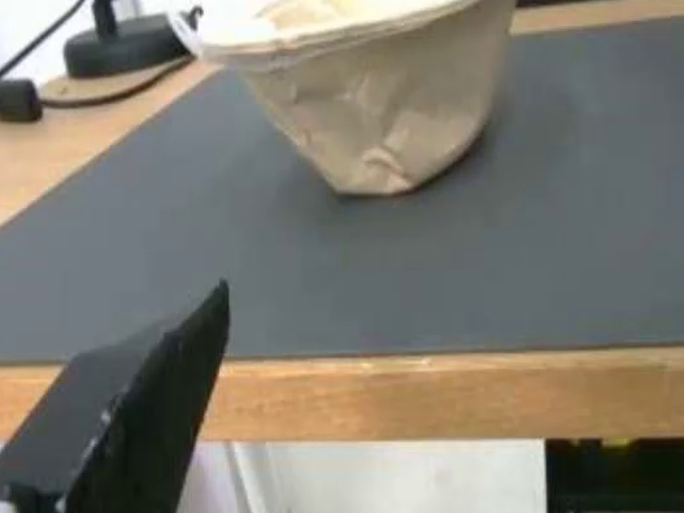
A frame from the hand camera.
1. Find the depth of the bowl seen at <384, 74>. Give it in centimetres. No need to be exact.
It's about 25cm away.
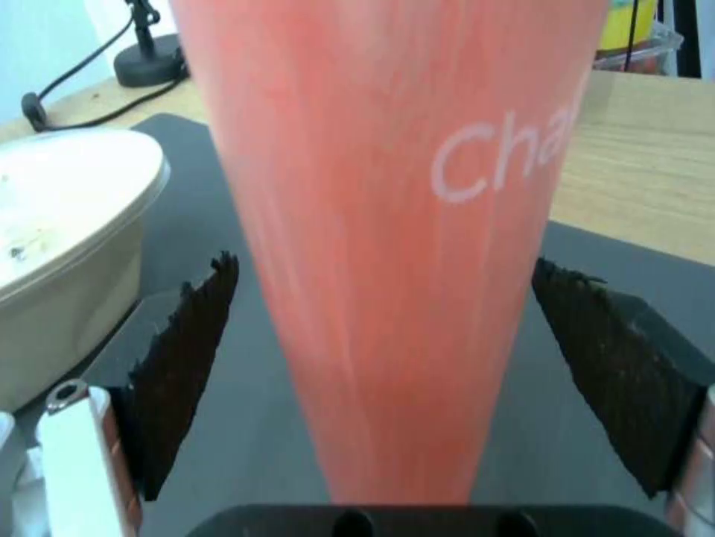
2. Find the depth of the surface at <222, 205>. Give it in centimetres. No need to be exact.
It's about 29cm away.
